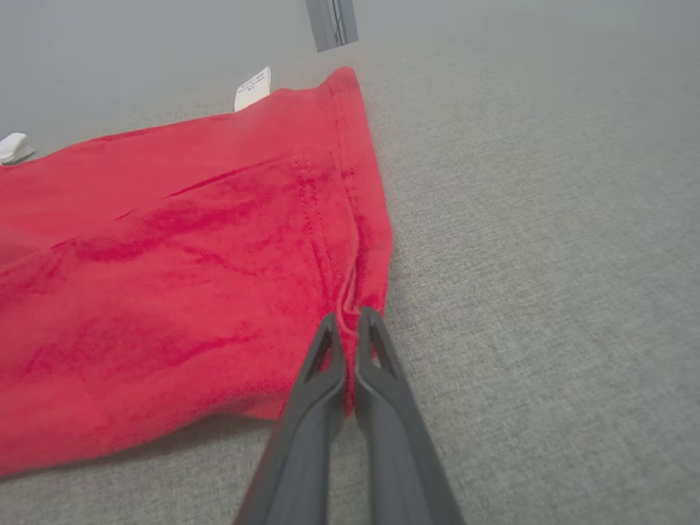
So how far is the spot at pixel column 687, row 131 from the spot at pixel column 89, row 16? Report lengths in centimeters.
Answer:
About 64.5 centimeters
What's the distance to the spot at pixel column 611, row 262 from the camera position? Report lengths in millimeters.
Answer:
About 140 millimeters
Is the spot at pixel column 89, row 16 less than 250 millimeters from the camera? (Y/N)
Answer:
N
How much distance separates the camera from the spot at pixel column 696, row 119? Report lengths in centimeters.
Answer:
About 18.3 centimeters
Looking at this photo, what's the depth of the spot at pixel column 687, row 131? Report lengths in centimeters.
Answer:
About 17.8 centimeters
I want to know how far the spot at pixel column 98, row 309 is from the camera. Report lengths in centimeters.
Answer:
About 13.6 centimeters
